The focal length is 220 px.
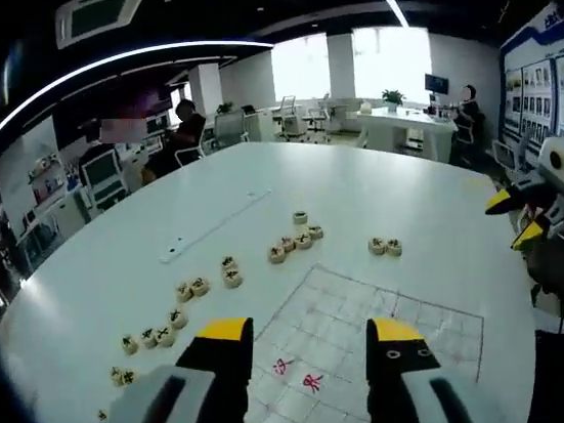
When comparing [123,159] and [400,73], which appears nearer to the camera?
[123,159]

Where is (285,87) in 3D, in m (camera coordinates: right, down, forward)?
(0.008, -3.071, 4.725)

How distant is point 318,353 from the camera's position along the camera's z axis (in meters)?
0.18

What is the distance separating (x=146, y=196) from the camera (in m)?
0.68

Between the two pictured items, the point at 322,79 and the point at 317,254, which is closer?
the point at 317,254

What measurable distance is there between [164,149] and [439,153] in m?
3.23

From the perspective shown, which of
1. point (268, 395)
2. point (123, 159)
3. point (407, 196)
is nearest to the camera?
point (268, 395)

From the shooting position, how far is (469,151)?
2037 millimetres

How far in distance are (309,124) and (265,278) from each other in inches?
172.63

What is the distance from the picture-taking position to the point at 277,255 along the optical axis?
1.002ft

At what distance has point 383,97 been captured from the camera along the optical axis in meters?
2.43

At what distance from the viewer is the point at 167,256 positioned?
14.02 inches

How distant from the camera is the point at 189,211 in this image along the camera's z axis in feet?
1.64

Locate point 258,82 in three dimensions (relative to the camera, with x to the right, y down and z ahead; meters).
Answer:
(-0.705, -3.445, 5.018)

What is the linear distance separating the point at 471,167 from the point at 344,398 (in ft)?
10.91

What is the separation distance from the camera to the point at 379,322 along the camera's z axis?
89mm

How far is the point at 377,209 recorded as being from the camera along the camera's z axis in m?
0.39

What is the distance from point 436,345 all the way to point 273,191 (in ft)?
1.49

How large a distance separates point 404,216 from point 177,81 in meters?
7.45

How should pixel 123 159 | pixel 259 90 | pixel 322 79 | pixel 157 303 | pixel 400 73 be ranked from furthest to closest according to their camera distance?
pixel 259 90
pixel 322 79
pixel 400 73
pixel 123 159
pixel 157 303

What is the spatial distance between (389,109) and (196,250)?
3007mm

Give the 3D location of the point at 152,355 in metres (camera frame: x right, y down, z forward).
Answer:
(-0.167, 0.172, 0.186)

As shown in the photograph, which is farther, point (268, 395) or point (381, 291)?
point (381, 291)
